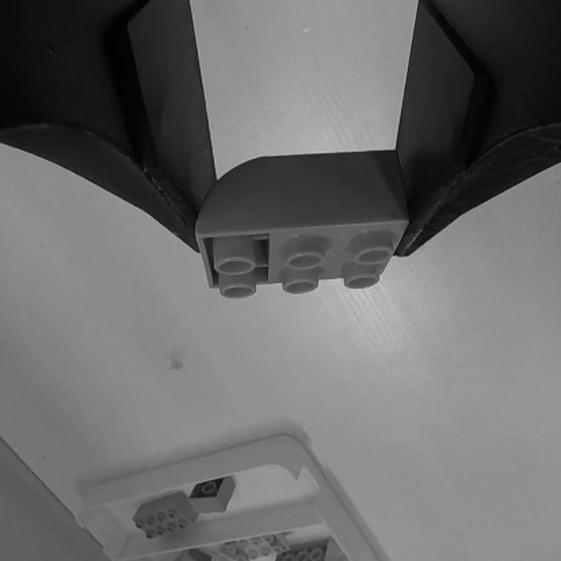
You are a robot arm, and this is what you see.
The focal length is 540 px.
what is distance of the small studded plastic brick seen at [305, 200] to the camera 11.8 cm
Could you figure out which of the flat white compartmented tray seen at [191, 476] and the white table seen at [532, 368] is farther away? the flat white compartmented tray
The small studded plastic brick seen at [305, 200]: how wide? 4.8 cm
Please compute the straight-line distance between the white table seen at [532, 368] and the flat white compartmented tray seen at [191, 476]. 30.4 cm
